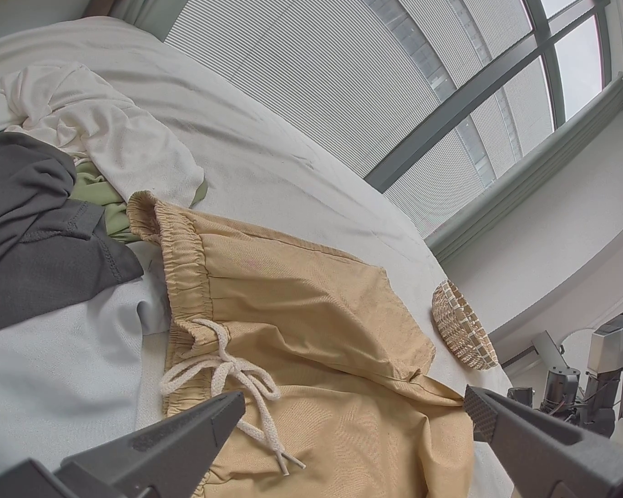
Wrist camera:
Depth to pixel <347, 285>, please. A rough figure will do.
I'd say 37 cm.

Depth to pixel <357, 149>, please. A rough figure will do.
I'd say 133 cm.

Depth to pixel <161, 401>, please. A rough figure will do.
I'd say 13 cm.

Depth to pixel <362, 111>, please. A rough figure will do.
I'd say 117 cm.

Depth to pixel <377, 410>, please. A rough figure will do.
I'd say 22 cm.

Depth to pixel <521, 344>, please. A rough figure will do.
I'd say 158 cm.

